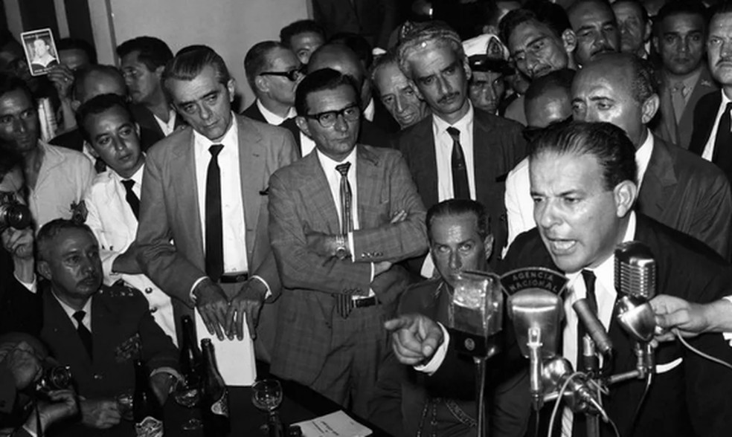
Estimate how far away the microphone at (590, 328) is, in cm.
170.1
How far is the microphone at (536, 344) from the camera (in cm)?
160.5
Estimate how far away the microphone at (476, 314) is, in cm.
162.8
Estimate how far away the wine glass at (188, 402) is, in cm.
302.5
